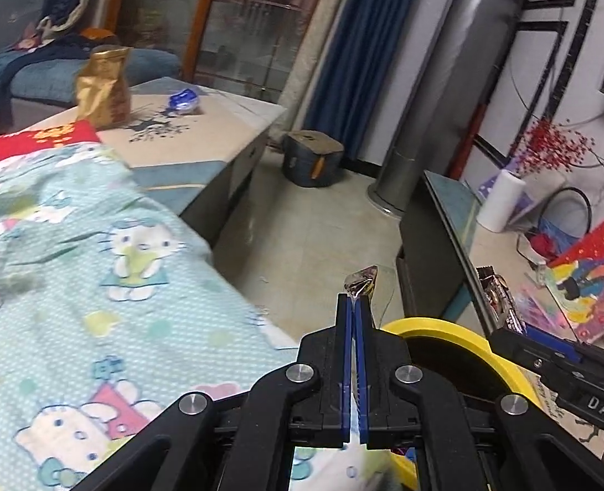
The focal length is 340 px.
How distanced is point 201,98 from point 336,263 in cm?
91.9

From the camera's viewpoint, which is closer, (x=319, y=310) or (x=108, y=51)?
(x=108, y=51)

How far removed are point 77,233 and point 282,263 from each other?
1.004 metres

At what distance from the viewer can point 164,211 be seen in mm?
394

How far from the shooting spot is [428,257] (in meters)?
1.037

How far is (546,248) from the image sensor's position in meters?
0.834

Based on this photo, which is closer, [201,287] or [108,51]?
[201,287]

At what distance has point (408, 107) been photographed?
166.6cm

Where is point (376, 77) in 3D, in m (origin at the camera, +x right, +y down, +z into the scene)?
(0.412, -0.985, 1.785)

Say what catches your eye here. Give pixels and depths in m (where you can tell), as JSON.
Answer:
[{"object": "low table", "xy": [223, 135], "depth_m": 1.061}, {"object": "gold snack bag", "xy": [102, 88], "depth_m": 0.793}, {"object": "pale blue cartoon-cat quilt", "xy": [51, 279]}, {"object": "small blue-and-white wrapper", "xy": [184, 101], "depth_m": 1.115}]

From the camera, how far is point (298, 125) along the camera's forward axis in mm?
1990

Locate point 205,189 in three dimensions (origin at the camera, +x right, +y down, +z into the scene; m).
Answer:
(-0.235, -0.131, 0.789)

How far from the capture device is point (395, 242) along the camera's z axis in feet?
5.291

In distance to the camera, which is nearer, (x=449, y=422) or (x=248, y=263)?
(x=449, y=422)

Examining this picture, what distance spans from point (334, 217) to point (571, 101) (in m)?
1.209

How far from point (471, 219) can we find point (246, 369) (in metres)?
0.958

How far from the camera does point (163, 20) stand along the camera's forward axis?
196.8 cm

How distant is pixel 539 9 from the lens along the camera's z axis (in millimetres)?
1099
